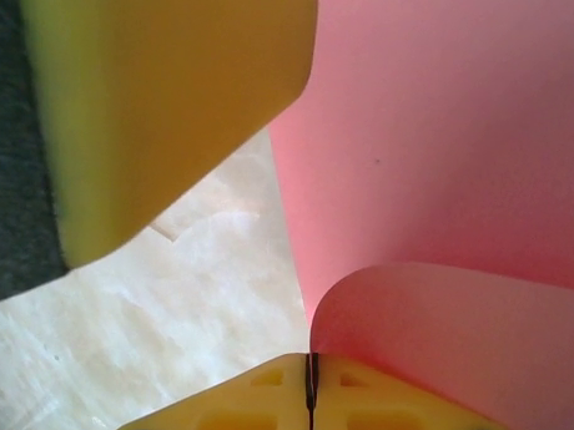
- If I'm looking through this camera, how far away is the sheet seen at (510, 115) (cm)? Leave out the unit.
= 7.0
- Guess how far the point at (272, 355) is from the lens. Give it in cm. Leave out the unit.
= 12.8
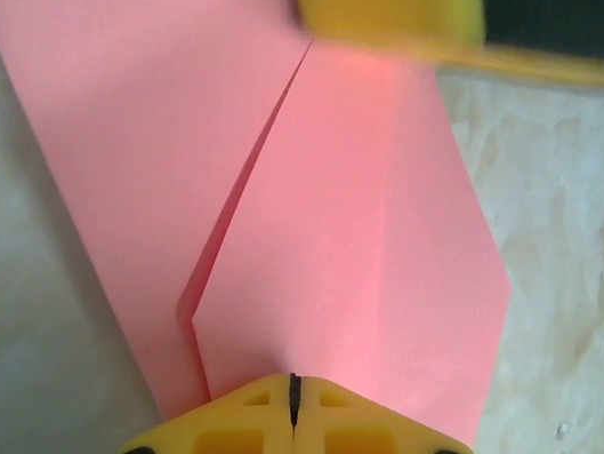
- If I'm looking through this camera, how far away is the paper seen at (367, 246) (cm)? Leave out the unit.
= 10.7
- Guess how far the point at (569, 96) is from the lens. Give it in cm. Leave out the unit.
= 15.7
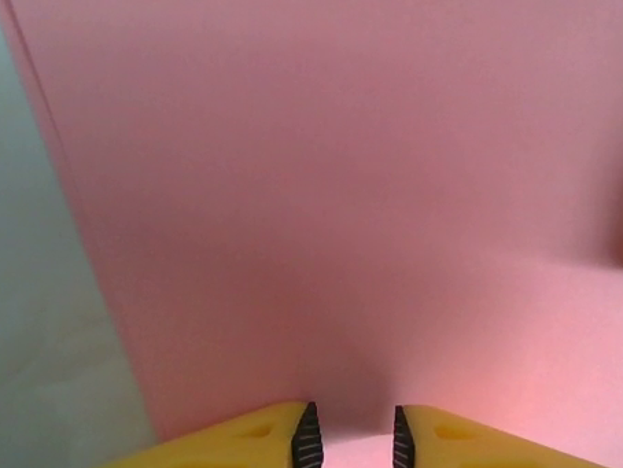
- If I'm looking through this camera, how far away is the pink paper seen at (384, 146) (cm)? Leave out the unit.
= 8.6
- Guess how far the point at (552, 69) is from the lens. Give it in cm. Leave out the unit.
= 9.7
